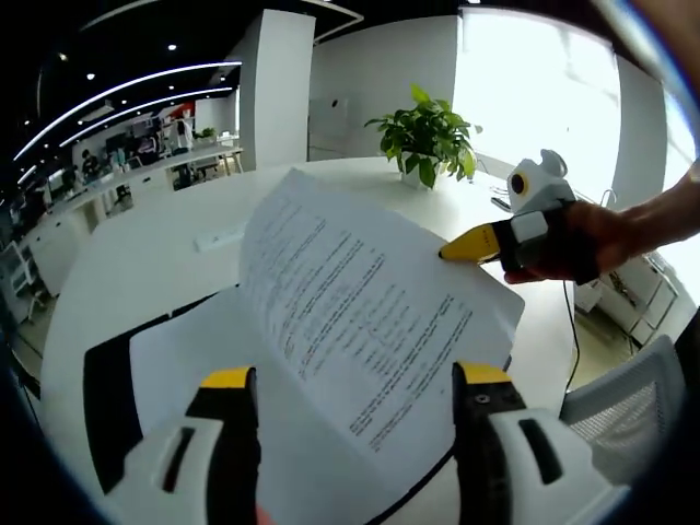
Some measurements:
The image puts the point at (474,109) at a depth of 5.6 ft.
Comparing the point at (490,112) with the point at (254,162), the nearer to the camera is the point at (490,112).
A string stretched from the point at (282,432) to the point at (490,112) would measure 8.5 ft.
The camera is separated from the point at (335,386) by 0.5 ft.
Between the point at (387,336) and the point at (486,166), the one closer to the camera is the point at (387,336).
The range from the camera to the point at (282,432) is 0.5 ft.
